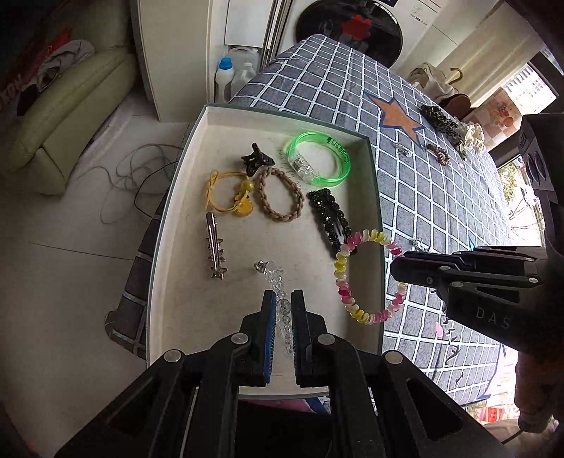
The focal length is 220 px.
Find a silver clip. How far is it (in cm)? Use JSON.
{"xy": [216, 253], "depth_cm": 19.9}
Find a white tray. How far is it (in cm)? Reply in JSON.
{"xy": [194, 309], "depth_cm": 18.6}
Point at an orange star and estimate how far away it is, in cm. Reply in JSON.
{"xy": [394, 118], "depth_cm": 34.5}
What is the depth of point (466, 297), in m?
0.075
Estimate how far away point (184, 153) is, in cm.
19.4
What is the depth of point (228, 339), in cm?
7.9
